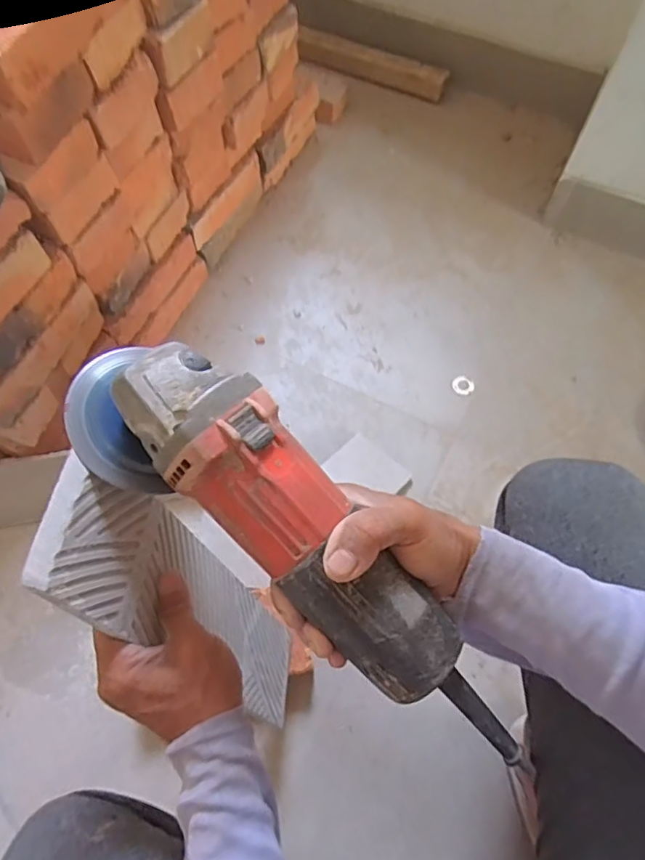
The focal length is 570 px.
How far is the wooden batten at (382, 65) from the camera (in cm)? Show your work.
Edges: (298, 41), (444, 88)
True span ≈ 27.7 cm
Span in pixels = √((444 − 298)² + (88 − 41)²) = 153 px
Distance from the camera = focal length × true span ÷ span in pixels = 570 × 27.7 ÷ 153 = 103.2 cm
